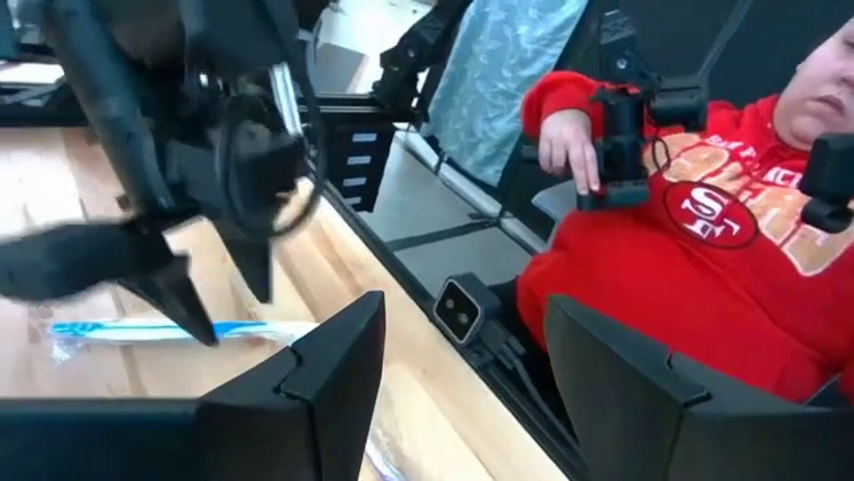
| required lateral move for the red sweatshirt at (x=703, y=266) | right |
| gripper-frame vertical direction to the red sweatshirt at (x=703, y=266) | down |
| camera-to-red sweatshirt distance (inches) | 16.8 |
